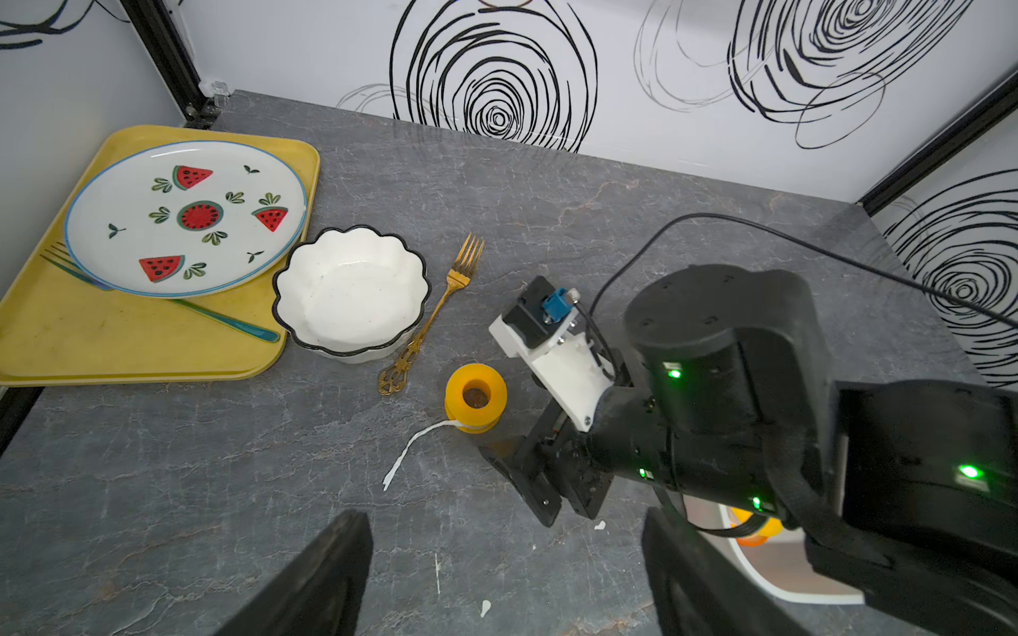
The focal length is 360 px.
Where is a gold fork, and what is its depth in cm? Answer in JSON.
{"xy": [435, 314], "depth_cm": 38.9}
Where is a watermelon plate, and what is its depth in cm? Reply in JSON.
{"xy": [187, 219], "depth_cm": 37.7}
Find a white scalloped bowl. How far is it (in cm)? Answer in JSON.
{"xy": [352, 292], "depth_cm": 37.5}
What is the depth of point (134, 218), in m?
0.366
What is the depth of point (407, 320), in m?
0.361
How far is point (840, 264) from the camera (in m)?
0.588
